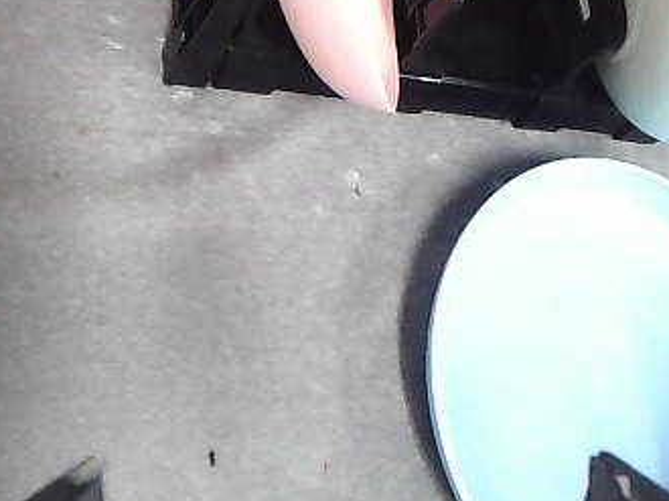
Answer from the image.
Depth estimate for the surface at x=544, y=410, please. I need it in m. 0.379 m
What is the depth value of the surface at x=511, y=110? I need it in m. 0.404 m
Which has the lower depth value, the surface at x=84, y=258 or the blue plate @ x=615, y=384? the surface at x=84, y=258
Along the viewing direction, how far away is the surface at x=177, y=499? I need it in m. 0.304 m
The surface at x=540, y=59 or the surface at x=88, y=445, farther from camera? the surface at x=540, y=59
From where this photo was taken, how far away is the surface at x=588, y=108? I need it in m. 0.403 m
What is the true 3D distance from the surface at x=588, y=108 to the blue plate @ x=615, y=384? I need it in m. 0.121 m
